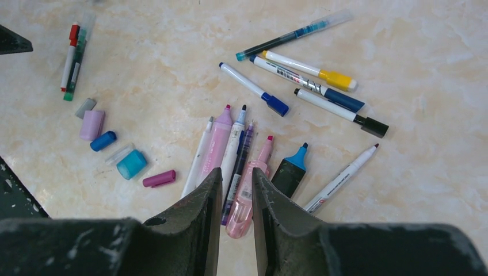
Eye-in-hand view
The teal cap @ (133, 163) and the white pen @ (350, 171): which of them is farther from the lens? the teal cap
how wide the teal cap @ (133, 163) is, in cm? 3.5 centimetres
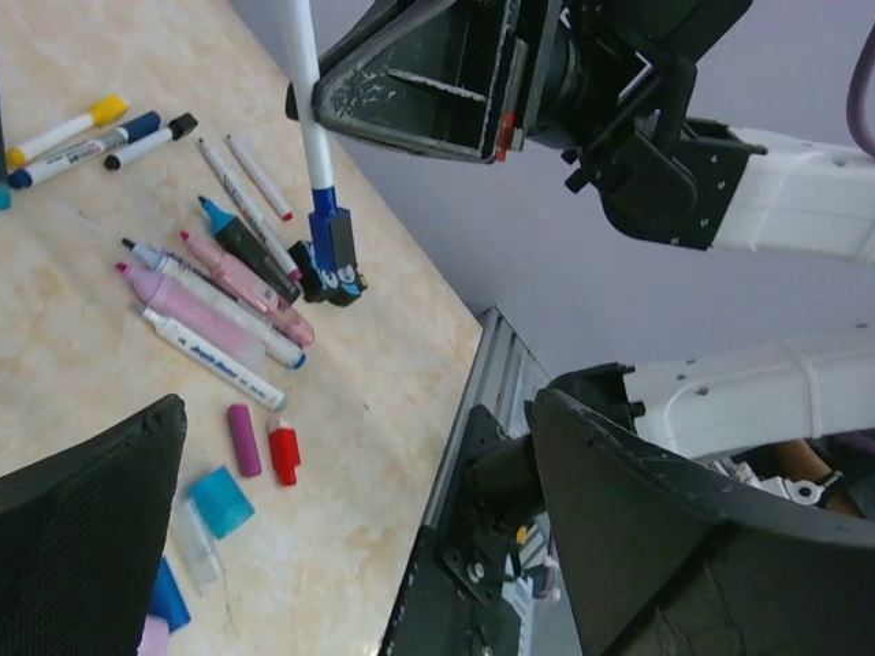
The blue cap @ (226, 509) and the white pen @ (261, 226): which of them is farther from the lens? the white pen
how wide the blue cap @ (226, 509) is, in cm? 2.2 centimetres
